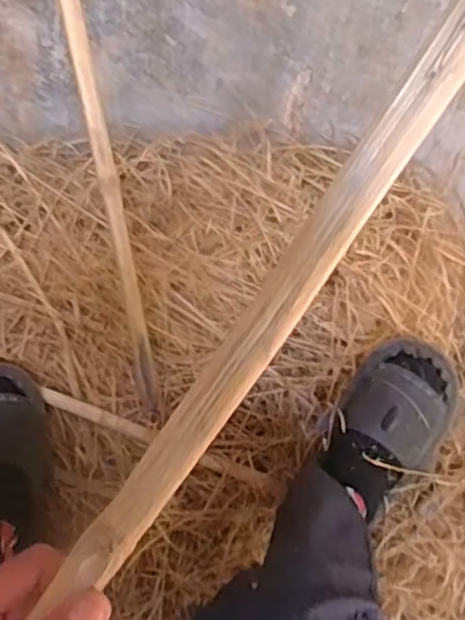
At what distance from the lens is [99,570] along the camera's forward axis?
0.969 feet

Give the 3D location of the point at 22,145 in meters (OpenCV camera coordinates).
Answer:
(-0.299, -0.233, 0.919)

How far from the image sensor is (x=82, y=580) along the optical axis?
0.977ft

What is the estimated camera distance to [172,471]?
28.5 cm

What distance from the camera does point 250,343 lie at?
27.0 cm

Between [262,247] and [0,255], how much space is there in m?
0.365

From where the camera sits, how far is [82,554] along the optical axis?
30.1cm

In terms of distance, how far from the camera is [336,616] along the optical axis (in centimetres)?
42.9

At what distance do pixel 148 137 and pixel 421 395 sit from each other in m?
0.503

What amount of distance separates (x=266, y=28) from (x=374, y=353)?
1.413 feet

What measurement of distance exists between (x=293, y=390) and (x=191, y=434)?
0.644 meters

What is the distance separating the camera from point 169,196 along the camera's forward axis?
0.923 m

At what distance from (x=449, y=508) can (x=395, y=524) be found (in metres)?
0.077

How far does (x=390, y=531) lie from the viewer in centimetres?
87.3

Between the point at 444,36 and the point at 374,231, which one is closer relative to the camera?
the point at 444,36

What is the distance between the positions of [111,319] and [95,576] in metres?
0.639

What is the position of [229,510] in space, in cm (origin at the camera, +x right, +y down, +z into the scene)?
(-0.4, 26.1, 85.8)

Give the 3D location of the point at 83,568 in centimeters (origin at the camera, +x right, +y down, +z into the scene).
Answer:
(-6.8, 11.7, 29.8)

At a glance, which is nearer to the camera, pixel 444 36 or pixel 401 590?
pixel 444 36

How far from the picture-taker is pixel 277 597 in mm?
416
